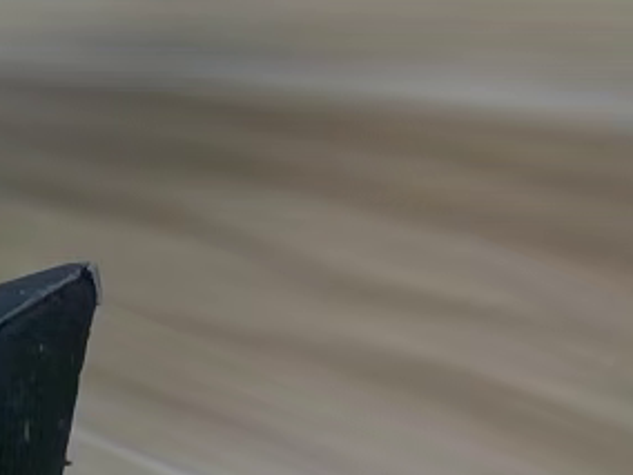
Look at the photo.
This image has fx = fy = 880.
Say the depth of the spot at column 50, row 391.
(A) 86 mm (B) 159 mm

(A) 86 mm

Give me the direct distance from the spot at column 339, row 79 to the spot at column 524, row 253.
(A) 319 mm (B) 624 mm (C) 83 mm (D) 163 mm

(C) 83 mm

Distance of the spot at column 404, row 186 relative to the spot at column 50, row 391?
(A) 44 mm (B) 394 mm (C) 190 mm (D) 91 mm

(C) 190 mm

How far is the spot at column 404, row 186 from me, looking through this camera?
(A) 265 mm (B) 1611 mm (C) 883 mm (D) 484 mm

(A) 265 mm

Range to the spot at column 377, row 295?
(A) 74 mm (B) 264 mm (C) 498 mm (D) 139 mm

(B) 264 mm

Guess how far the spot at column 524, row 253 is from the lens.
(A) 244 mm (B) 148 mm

(A) 244 mm

